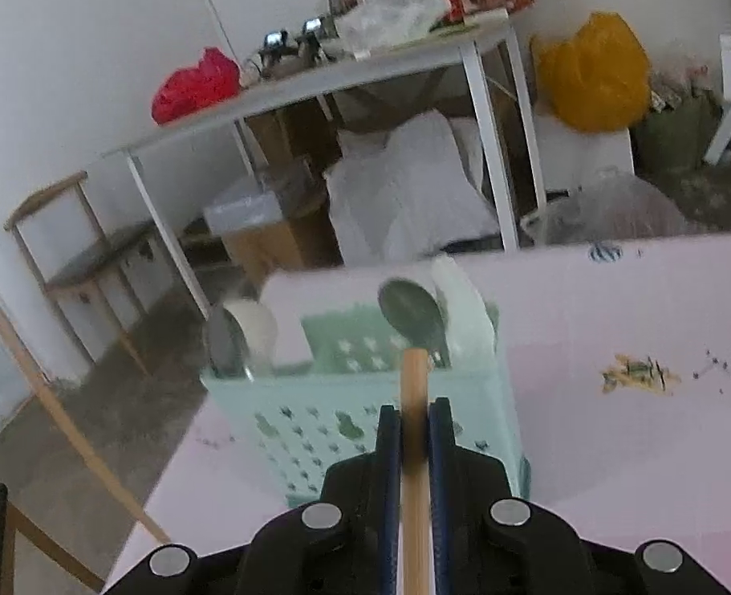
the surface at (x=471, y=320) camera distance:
23.1 cm
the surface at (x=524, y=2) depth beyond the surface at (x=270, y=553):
129.3 cm
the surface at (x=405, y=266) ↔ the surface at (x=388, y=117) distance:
142.0 cm
